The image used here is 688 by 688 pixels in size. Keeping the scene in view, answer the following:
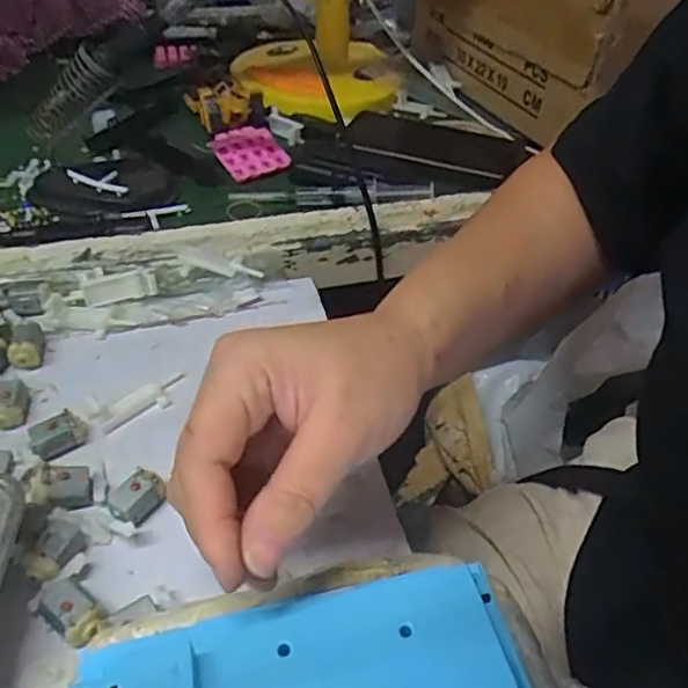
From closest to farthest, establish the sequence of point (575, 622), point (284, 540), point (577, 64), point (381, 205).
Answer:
point (284, 540) < point (575, 622) < point (381, 205) < point (577, 64)

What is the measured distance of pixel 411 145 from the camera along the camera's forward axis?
0.638 meters

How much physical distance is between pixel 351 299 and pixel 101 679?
370 millimetres

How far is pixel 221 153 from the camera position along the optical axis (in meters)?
0.596

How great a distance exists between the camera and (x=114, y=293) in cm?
46.0

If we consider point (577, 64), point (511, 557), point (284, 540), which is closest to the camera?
point (284, 540)

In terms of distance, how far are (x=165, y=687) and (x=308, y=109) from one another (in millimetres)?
606

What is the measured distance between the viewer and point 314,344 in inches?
9.71

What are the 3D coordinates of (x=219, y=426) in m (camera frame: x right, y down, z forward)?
(-0.043, 0.029, 0.225)

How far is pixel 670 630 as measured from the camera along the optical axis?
305 mm

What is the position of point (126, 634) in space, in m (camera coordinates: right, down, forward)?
(-0.086, 0.115, 0.259)

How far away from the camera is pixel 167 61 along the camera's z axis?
795 millimetres

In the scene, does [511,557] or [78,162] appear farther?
[78,162]

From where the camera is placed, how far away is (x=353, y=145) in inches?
23.74

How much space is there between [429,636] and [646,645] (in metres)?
0.135

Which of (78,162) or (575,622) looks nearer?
(575,622)

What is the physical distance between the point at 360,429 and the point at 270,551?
0.174 feet

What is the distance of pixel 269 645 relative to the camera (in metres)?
0.233

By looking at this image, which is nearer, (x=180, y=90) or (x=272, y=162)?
(x=272, y=162)

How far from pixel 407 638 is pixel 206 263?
0.317 metres

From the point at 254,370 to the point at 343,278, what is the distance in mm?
308

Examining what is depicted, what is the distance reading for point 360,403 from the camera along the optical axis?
24.2 cm

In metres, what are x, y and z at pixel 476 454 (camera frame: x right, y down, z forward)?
(0.143, 0.119, 0.703)
